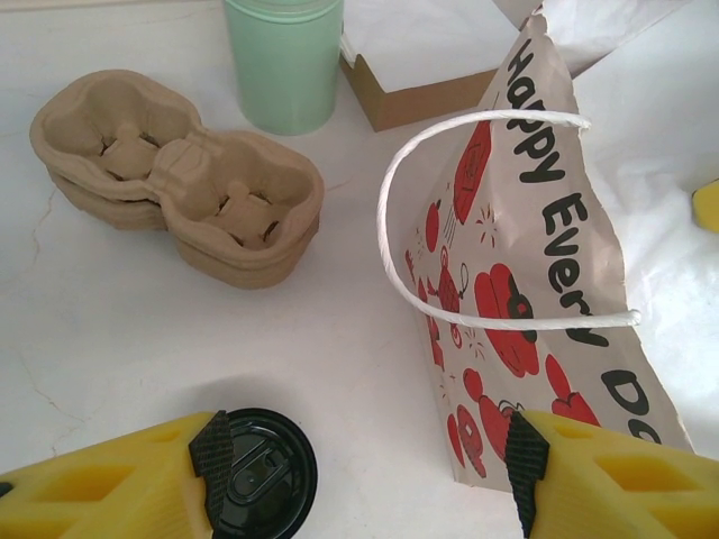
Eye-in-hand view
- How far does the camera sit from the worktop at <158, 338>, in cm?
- Somewhere near 37 centimeters.
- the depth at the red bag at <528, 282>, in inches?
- 7 inches, roughly.
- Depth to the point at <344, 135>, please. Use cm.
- 47 centimeters, roughly.
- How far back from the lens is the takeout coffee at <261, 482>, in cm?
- I'd say 30 centimeters.
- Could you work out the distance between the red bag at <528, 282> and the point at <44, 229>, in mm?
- They're about 413 millimeters apart.
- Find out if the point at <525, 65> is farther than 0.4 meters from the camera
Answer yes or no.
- no
